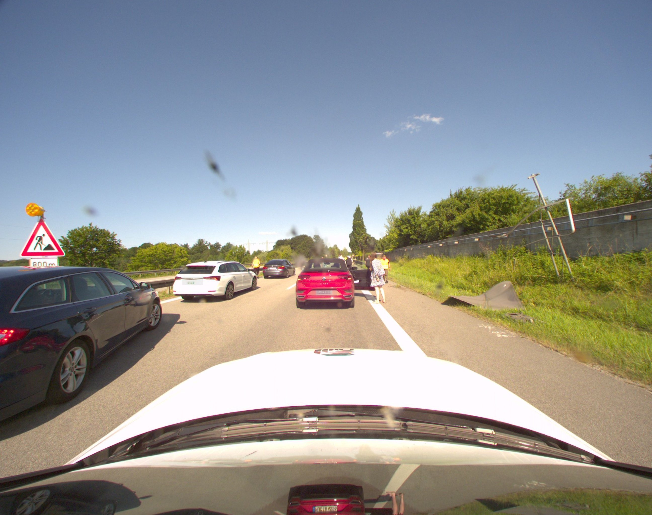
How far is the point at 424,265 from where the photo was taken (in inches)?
798

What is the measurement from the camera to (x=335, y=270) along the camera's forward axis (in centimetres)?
701

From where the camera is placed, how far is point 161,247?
40734 millimetres

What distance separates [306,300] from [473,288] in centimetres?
797

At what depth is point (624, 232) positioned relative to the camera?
7312mm

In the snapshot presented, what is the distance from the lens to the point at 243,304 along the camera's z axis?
835 centimetres

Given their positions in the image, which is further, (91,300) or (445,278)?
(445,278)

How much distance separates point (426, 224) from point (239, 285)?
57.2ft

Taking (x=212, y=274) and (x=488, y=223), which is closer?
(x=212, y=274)

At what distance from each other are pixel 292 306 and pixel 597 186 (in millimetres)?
11343

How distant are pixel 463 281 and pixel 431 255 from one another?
9400 mm

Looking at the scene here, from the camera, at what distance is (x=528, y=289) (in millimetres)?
8378

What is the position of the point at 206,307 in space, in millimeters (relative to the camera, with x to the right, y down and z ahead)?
(-3952, 1623, 7799)

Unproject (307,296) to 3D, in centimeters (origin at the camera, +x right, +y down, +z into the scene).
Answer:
(-67, 114, 695)

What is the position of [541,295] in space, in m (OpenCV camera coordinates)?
(6.59, 1.22, 7.61)

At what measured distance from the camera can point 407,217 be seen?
29.4 metres

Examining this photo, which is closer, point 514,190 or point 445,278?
point 445,278

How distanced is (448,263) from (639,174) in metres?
9.15

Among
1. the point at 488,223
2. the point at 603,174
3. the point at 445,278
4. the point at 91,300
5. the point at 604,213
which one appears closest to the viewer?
the point at 91,300

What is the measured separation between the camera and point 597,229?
26.5ft

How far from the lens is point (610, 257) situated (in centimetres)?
699

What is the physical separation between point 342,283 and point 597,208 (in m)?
9.67

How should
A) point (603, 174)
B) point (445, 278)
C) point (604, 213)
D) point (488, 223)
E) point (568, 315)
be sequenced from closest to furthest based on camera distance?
1. point (568, 315)
2. point (604, 213)
3. point (603, 174)
4. point (445, 278)
5. point (488, 223)
